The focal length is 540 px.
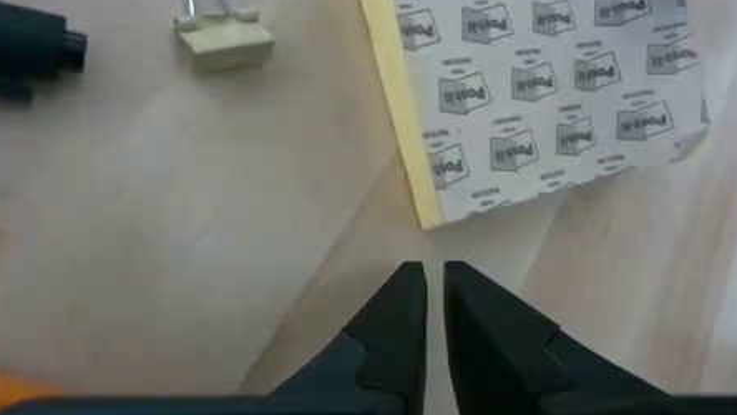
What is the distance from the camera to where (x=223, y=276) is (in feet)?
0.324

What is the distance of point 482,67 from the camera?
0.104m

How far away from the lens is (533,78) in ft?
0.354

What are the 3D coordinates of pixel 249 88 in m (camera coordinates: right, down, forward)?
(-0.023, -0.023, 0.104)

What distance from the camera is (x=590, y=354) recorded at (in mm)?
67

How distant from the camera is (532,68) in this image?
0.107m

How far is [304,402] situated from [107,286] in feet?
0.216

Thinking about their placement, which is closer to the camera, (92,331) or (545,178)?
(92,331)

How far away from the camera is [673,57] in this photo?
11.9 cm

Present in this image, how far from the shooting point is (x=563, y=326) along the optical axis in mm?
140

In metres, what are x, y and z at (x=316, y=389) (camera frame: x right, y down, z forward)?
(-0.006, 0.020, 0.060)

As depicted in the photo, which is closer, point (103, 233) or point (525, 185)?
point (103, 233)

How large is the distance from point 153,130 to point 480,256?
0.252 ft

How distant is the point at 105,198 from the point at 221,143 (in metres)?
0.022

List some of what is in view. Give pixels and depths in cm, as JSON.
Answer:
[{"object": "small binder clip", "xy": [219, 35], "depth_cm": 9.8}]

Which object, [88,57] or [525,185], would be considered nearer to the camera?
[88,57]

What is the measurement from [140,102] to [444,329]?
6.8 cm

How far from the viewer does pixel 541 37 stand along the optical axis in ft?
0.353
